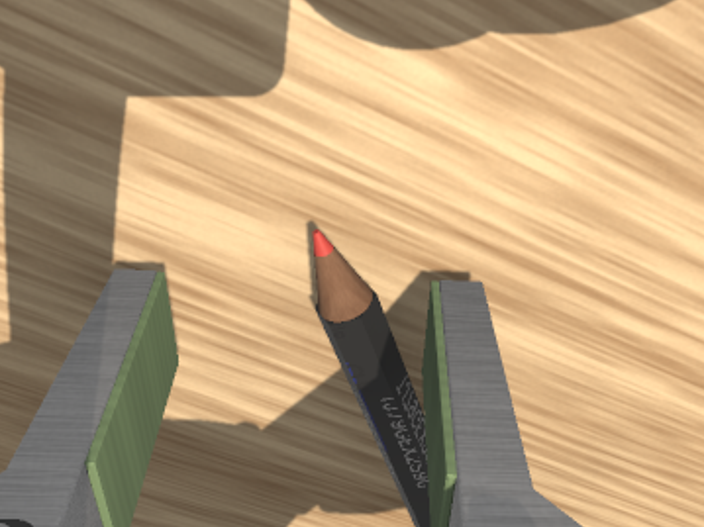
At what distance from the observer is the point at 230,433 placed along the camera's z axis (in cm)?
15.1

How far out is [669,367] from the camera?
0.447 ft

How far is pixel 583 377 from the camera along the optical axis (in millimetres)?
138

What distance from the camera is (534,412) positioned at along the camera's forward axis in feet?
0.476

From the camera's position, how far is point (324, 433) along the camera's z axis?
5.93 inches

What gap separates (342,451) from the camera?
6.07 inches

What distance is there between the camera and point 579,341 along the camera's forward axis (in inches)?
5.22
